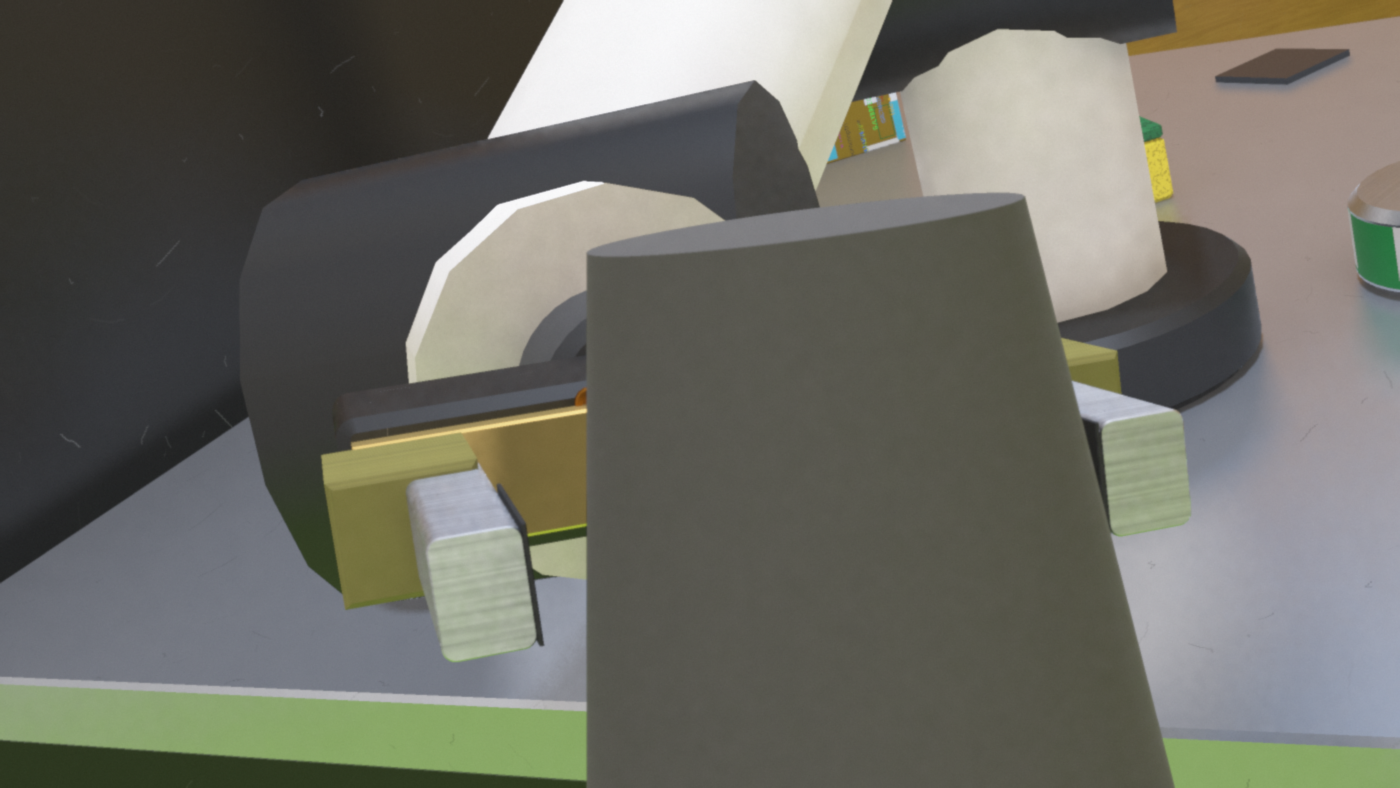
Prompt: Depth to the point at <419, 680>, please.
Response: Estimated at 609 mm.

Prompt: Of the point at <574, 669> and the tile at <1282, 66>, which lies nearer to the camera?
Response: I'd say the point at <574, 669>.

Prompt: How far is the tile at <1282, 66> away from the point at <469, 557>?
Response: The distance is about 908 mm.

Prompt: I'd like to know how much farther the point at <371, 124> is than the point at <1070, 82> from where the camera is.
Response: About 434 mm further away.

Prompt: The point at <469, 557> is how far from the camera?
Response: Around 222 mm.

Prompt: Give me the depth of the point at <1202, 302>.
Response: Roughly 648 mm from the viewpoint.

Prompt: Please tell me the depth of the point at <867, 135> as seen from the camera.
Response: 1107 mm, roughly.

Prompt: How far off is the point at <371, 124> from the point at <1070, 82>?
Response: ~541 mm

